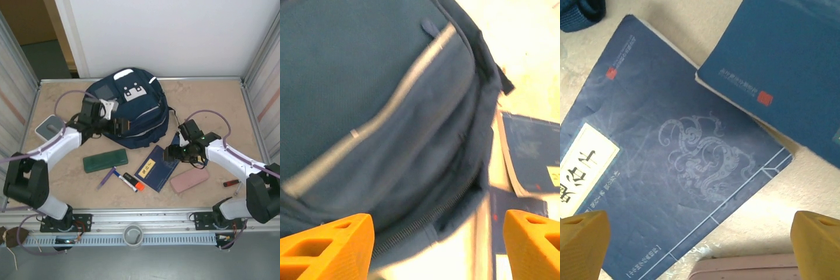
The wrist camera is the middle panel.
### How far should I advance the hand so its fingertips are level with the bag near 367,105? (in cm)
10.3

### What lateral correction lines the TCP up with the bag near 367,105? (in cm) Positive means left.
+5.5

